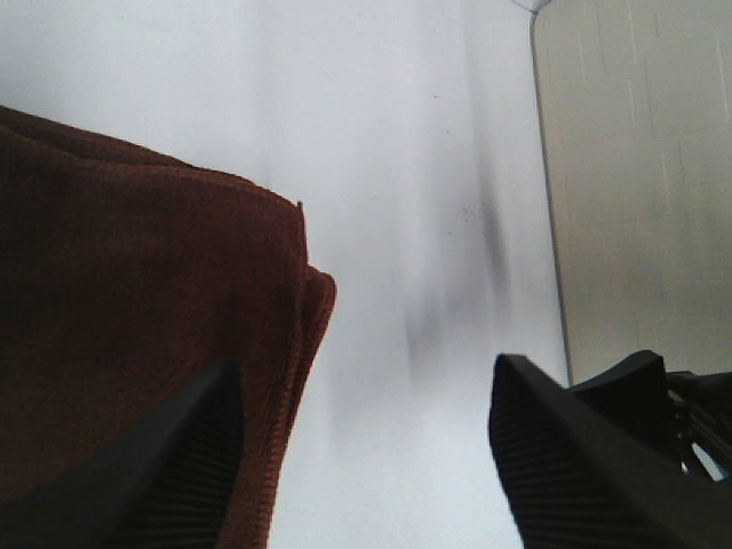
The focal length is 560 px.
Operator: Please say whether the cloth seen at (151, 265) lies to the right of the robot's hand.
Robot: No.
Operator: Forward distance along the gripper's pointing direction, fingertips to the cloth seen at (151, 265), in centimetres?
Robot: 7
